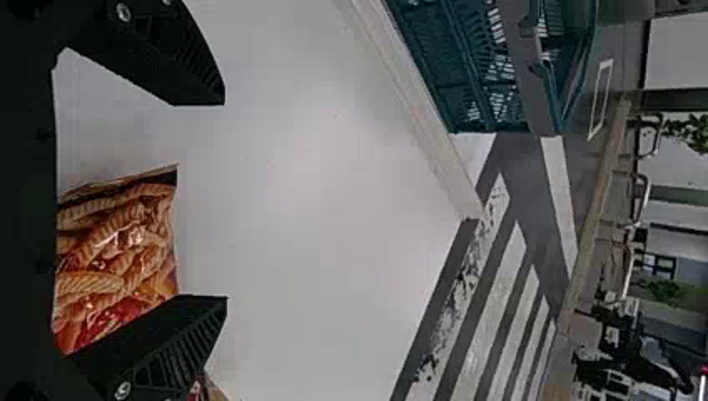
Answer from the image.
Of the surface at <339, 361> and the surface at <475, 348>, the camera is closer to the surface at <339, 361>.
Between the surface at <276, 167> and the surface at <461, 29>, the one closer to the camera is the surface at <276, 167>.
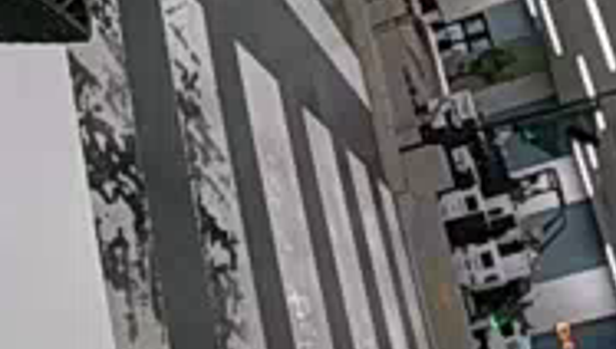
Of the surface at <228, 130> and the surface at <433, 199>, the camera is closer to the surface at <228, 130>.
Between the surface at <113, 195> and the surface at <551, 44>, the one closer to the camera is the surface at <113, 195>.
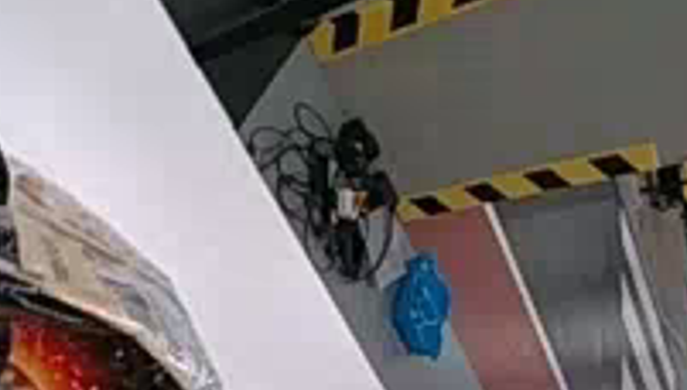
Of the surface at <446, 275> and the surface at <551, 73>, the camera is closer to the surface at <551, 73>.
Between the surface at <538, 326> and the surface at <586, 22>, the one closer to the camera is the surface at <586, 22>.
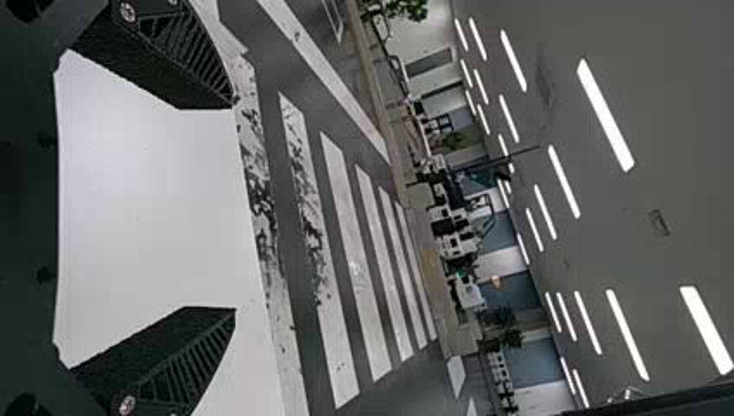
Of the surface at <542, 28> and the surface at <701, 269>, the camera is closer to the surface at <701, 269>.
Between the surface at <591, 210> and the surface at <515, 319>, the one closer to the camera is the surface at <591, 210>.
